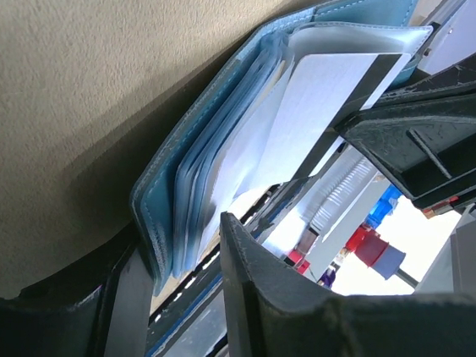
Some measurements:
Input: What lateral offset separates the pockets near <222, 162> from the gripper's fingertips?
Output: right 1.4 cm
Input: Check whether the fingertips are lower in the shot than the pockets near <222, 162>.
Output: yes
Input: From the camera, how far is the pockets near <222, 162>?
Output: 12.9 cm
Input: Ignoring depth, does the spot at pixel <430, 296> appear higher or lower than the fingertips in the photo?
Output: lower
